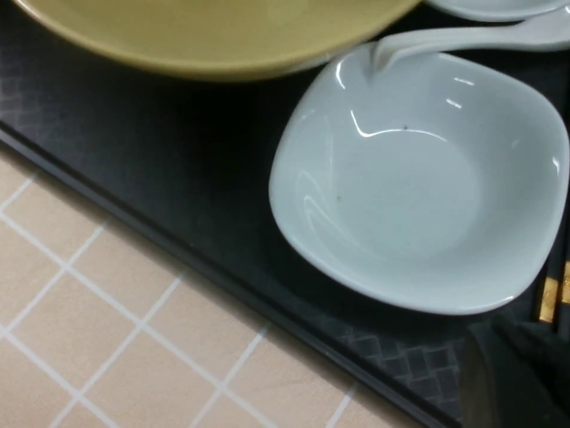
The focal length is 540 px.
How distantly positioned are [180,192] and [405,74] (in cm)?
12.5

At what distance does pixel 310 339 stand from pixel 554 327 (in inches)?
4.28

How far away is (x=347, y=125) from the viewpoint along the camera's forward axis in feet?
0.873

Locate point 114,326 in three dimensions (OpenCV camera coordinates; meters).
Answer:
(-0.077, 0.051, 0.248)

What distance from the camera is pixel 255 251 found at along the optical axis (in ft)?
0.836

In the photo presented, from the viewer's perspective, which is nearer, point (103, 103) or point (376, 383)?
point (376, 383)

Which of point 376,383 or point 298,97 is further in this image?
point 298,97

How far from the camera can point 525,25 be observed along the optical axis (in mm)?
283

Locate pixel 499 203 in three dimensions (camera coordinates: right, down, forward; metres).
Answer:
(0.099, -0.005, 0.245)

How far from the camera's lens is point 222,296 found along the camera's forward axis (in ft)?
0.822

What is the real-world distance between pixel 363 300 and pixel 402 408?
0.049 metres

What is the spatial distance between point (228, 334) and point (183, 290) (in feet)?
0.100

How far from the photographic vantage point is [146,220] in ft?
0.865

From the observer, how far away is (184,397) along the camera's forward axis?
234 millimetres

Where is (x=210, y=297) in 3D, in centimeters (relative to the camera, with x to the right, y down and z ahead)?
(-3.4, 3.9, 25.1)

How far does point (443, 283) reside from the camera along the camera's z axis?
0.725 ft

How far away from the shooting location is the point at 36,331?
24.8 cm

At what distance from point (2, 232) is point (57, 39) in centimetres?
11.5

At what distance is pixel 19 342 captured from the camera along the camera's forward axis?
24.7cm

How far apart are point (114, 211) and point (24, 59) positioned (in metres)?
0.115
